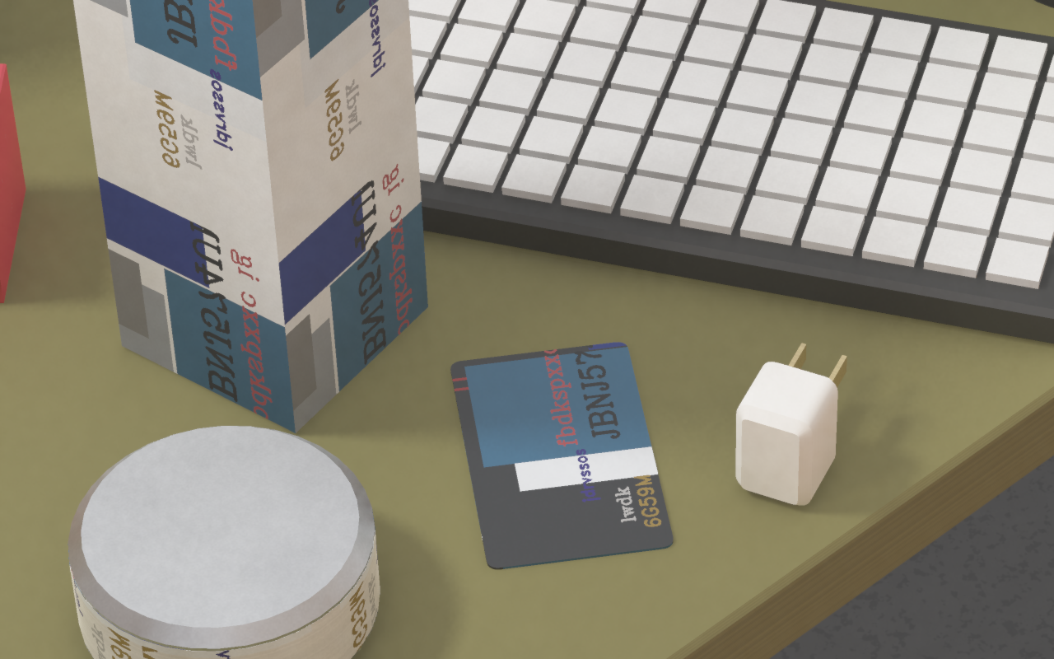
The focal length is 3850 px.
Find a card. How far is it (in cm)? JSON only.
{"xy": [560, 456], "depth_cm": 112.7}
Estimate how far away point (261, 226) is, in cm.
108.4
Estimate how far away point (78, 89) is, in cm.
125.6
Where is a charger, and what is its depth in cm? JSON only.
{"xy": [787, 430], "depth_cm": 108.8}
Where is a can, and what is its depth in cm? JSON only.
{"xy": [226, 551], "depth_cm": 105.6}
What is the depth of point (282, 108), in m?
1.06
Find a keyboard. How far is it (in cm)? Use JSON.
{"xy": [750, 147], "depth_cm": 120.0}
